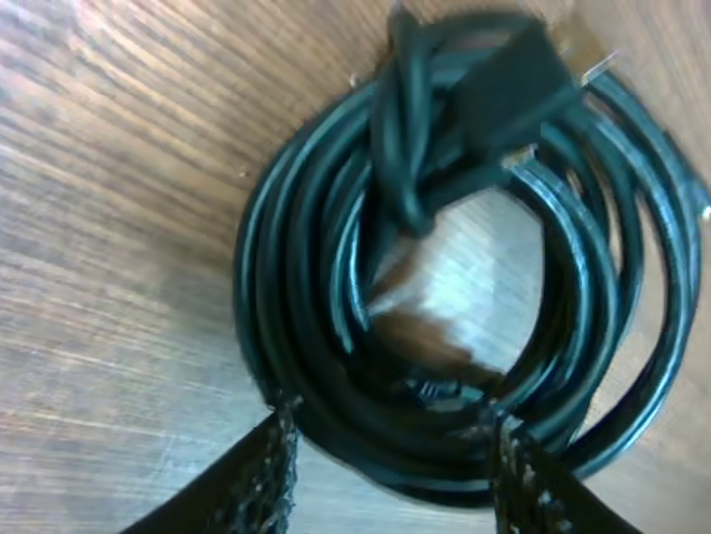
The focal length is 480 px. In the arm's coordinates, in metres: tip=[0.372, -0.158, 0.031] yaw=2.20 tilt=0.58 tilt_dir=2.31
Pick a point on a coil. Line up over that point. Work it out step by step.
Coil: pixel (296, 298)
Going straight down, the gripper lands at: (341, 379)
Gap right in the image: about -0.006 m
Gap up in the image: about 0.021 m
Image right, in the arm's axes = (cos(yaw), sin(yaw)) = (cos(2.20), sin(2.20)) = (-0.589, 0.808)
Image up, in the arm's axes = (-sin(yaw), cos(yaw)) = (-0.808, -0.589)
Move = gap right * image right + gap up * image up = -0.006 * (-0.589, 0.808) + 0.021 * (-0.808, -0.589) = (-0.013, -0.017) m
Target = tip + move = (0.372, -0.158) + (-0.013, -0.017) = (0.359, -0.175) m
Length of the move = sqrt((-0.013)^2 + (-0.017)^2) = 0.021 m
Lined up before the move (within 0.02 m)? 0.021 >= 0.02, so no
